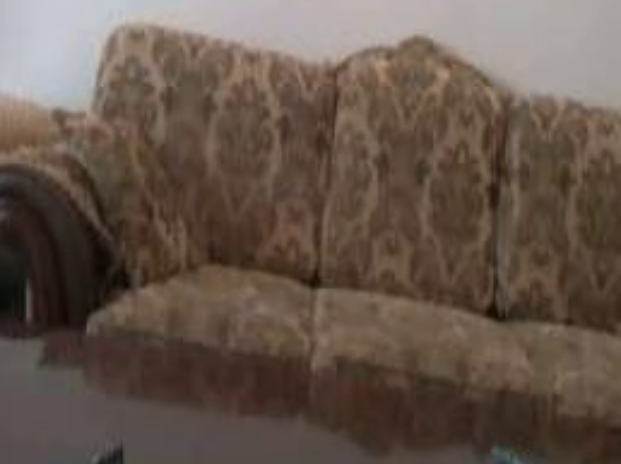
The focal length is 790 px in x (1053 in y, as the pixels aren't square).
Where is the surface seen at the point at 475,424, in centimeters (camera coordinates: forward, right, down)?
(139.3, 28.4, 25.0)

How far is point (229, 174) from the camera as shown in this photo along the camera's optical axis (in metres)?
2.419

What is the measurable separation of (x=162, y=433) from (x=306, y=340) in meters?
0.828

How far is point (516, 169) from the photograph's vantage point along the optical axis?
96.93 inches

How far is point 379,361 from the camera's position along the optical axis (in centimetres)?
186.2

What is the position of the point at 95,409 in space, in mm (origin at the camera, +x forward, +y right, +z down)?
(1164, -324, 199)

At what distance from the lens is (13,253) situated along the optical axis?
1878 mm

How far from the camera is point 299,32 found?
2.728 meters

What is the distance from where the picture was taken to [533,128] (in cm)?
247.2

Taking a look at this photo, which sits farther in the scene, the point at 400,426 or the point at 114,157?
the point at 114,157

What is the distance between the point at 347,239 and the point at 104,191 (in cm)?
77.5

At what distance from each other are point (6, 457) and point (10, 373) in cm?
28.5

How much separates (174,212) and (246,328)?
45.2 centimetres

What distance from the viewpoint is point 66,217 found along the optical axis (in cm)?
188.6

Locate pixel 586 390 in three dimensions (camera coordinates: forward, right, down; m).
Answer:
(1.895, 0.647, 0.280)

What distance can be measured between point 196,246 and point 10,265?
587 millimetres

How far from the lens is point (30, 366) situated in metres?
1.281

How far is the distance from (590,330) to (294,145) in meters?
0.975

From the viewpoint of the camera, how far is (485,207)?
2.457 meters
